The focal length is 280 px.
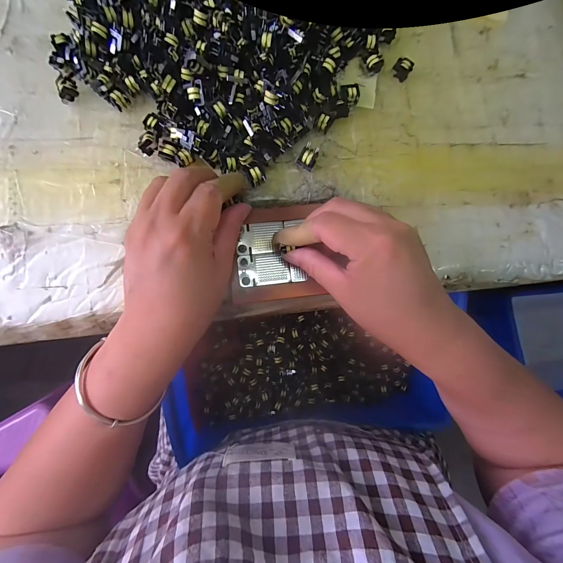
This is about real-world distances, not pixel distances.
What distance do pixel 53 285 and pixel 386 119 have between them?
30.3 centimetres

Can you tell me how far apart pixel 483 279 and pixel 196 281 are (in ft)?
0.843

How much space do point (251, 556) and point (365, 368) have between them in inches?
10.72

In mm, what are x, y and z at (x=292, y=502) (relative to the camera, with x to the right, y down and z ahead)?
(7, 143, 181)

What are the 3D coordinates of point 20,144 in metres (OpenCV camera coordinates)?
(-0.204, -0.107, 0.217)

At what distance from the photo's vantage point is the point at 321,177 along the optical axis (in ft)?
0.756

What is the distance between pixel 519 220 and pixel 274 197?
0.222 m

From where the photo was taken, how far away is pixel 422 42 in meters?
0.260

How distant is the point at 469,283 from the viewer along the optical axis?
0.258 m

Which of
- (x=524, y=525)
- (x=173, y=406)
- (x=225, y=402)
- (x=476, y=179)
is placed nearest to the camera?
(x=524, y=525)

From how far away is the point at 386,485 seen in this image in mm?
189

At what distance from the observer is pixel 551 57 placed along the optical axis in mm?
275

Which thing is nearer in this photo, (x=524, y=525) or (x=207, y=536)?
(x=207, y=536)

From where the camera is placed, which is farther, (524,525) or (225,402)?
(225,402)

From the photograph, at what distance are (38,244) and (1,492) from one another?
18.2 cm

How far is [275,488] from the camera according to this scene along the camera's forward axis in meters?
0.185

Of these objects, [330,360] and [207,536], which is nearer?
[207,536]

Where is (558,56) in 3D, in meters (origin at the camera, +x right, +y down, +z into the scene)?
(0.276, -0.224, 0.277)

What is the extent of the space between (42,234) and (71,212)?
0.086ft

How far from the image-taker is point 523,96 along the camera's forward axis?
0.266m

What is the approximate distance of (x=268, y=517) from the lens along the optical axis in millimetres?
176

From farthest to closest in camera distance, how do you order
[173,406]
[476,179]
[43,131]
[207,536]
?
1. [173,406]
2. [476,179]
3. [43,131]
4. [207,536]

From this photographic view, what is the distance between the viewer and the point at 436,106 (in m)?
0.253
